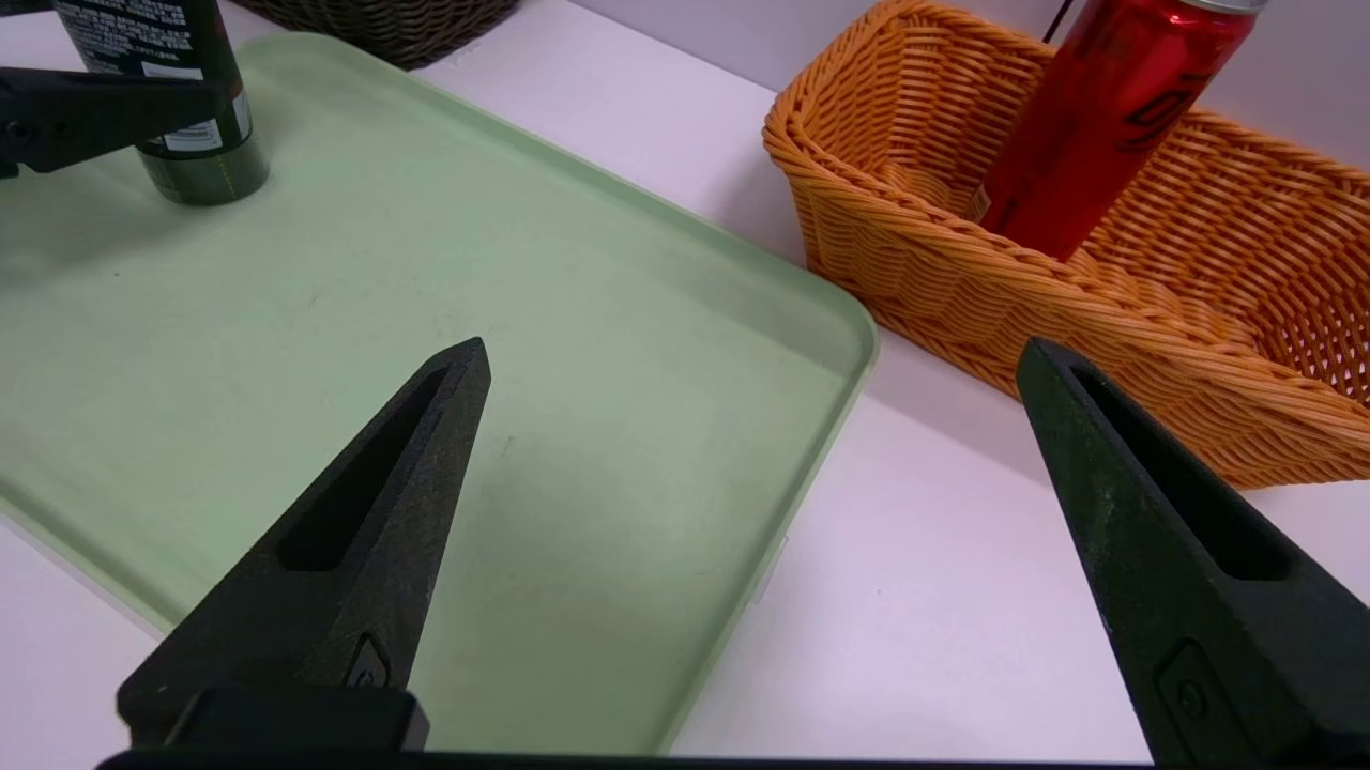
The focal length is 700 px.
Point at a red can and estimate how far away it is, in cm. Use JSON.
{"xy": [1143, 51], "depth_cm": 25.4}
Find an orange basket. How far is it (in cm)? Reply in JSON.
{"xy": [1205, 297], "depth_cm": 37.1}
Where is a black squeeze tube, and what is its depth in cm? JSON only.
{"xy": [158, 39], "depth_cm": 26.3}
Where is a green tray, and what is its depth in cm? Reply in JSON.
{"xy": [216, 329], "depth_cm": 27.9}
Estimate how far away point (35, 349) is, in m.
0.262
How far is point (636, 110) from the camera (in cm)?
42.4
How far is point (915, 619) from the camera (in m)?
0.252
